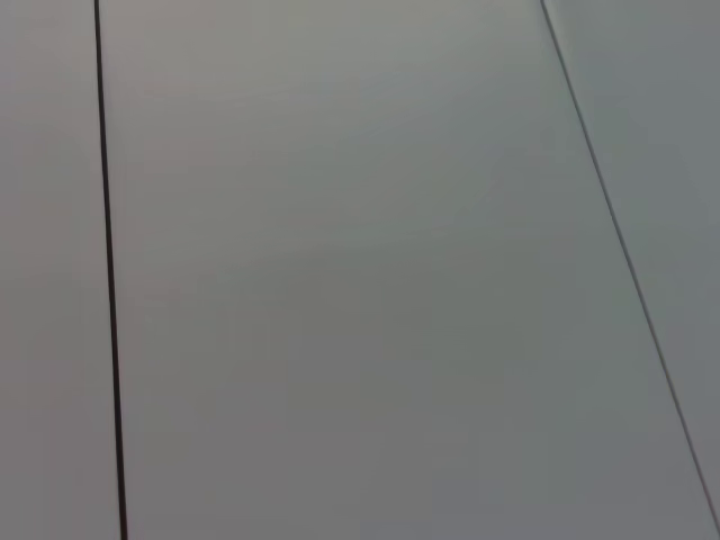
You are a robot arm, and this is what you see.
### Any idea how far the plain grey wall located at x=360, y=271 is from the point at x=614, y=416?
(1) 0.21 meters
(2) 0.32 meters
(1) 0.21 meters

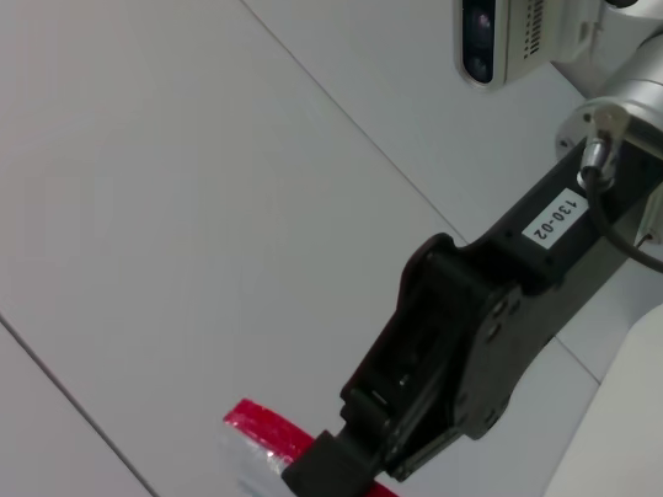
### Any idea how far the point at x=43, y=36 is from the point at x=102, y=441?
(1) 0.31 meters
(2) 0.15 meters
(1) 0.31 meters

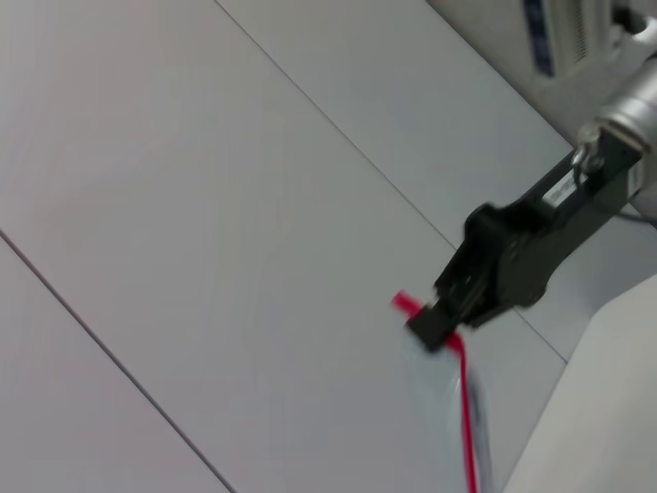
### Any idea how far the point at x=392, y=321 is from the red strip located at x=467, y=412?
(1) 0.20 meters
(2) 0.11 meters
(2) 0.11 meters

